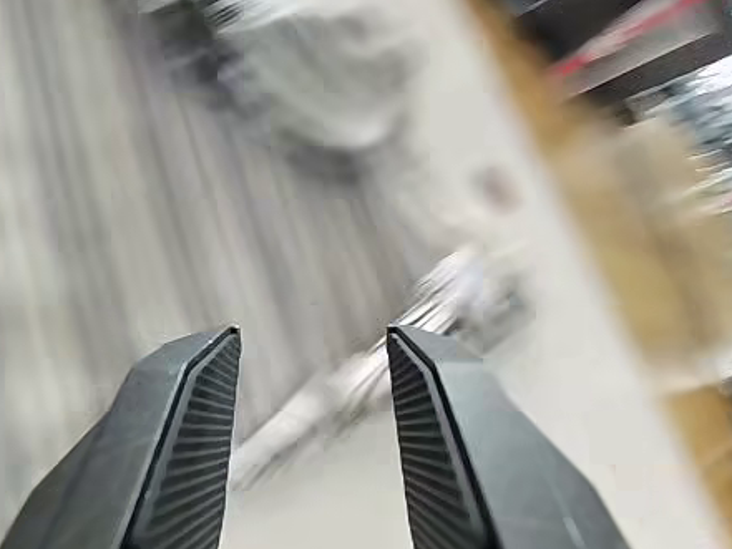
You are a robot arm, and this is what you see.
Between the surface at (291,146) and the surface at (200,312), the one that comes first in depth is the surface at (200,312).
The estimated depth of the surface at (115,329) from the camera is 5.8in.
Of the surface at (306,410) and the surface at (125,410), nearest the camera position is the surface at (125,410).
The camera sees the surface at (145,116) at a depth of 7.8in.
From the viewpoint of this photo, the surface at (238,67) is 9.9in away.
